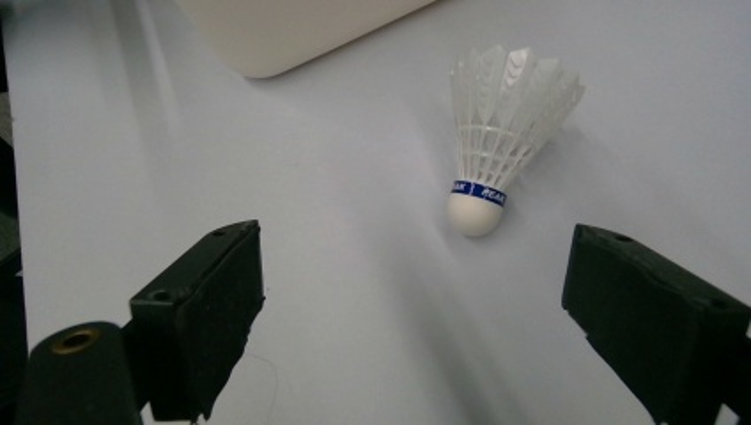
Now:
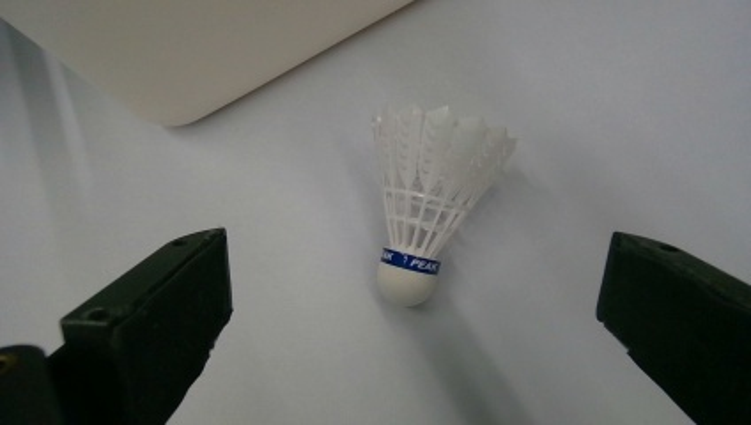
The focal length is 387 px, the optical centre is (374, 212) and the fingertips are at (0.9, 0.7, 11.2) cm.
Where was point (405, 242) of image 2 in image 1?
[477, 174]
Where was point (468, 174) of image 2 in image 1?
[541, 113]
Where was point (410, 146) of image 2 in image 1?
[490, 84]
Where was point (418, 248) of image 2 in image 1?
[489, 180]
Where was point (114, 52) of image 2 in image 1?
out of view
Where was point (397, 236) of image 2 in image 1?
[469, 169]
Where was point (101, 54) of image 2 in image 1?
out of view
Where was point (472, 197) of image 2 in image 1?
[541, 137]
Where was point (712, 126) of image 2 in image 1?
out of view
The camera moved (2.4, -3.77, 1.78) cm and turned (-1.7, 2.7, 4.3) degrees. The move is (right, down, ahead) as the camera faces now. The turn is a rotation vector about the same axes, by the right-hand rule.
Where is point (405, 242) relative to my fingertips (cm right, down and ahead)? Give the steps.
Match in image 1: (477, 174)
Lens distortion: small
Corrected for the turn = (477, 174) rotated by (1.7, -2.7, -4.3) degrees = (455, 156)
Parallax in y = 156 - 242 = -86 px
Pixels from centre = 156 - 212 = -56 px
Depth = (focal length * move down - pixels from centre * move ahead) / parallax = (387 * (-3.77) - (-56) * 1.78) / (-86) = (-1458.99 - (-99.68)) / (-86) = -1359.31 / (-86) = 15.8 cm
Right of the camera = (x - centre x) * depth / focal length = (405 - 374) * 15.8 / 387 = 1.3 cm
Down from the camera = (y - centre y) * depth / focal length = (242 - 212) * 15.8 / 387 = 1.2 cm
Offset = (right, down, depth) - fingertips = (1.3, 1.2, 15.8) - (0.9, 0.7, 11.2) = (0.4, 0.5, 4.6) cm
Would the fingertips close on that exact spot? no
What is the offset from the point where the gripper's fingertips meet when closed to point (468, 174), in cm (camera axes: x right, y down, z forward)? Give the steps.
Match in image 1: (541, 113)
Lens distortion: small
Corrected for the turn = (541, 113) rotated by (1.7, -2.7, -4.3) degrees = (513, 91)
Parallax in y = 91 - 174 = -83 px
Pixels from centre = 91 - 212 = -121 px
Depth = (focal length * move down - pixels from centre * move ahead) / parallax = (387 * (-3.77) - (-121) * 1.78) / (-83) = (-1458.99 - (-215.38)) / (-83) = -1243.61 / (-83) = 15.0 cm
Right of the camera = (x - centre x) * depth / focal length = (468 - 374) * 15.0 / 387 = 3.6 cm
Down from the camera = (y - centre y) * depth / focal length = (174 - 212) * 15.0 / 387 = -1.5 cm
Offset = (right, down, depth) - fingertips = (3.6, -1.5, 15.0) - (0.9, 0.7, 11.2) = (2.7, -2.2, 3.8) cm
Would the fingertips close on that exact spot? no
